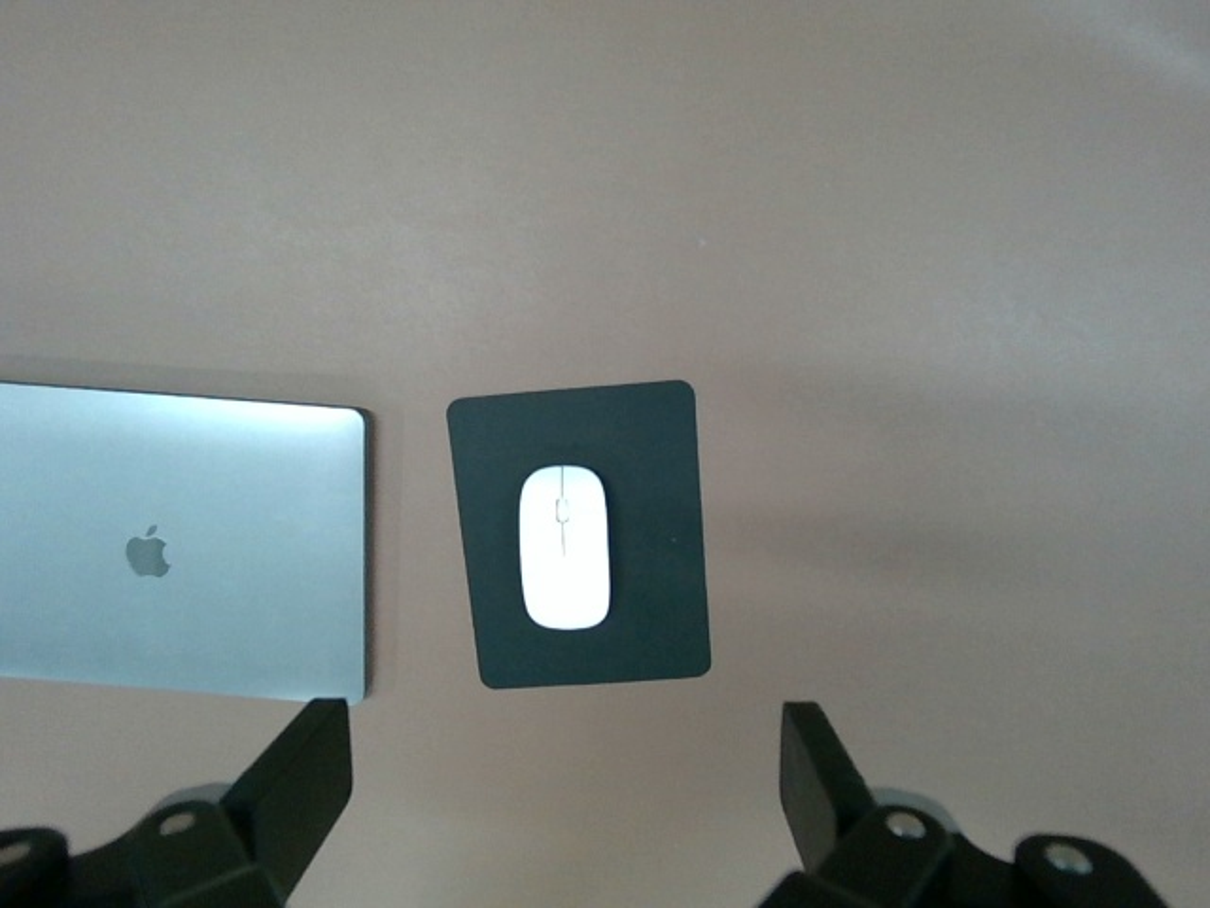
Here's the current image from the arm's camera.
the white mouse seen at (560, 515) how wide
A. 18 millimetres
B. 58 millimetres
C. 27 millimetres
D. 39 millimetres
B
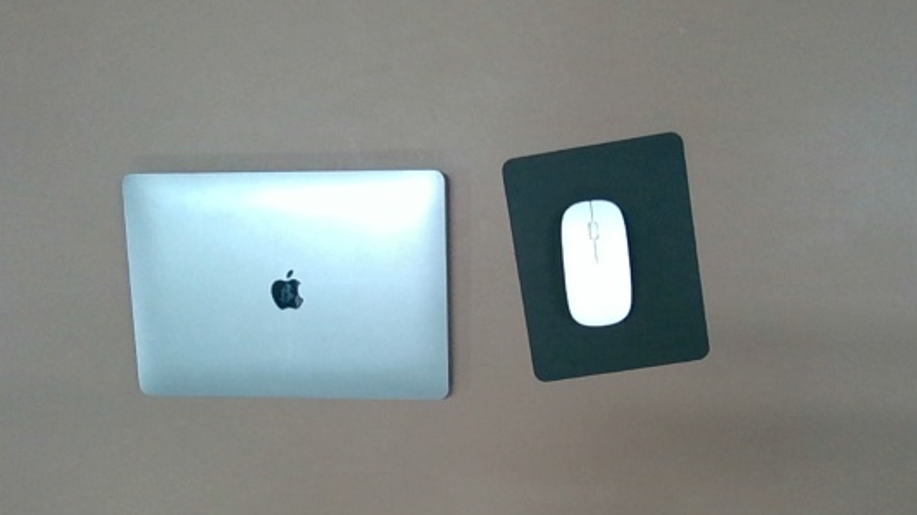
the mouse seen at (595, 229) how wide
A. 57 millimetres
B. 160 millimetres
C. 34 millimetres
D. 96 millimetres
A
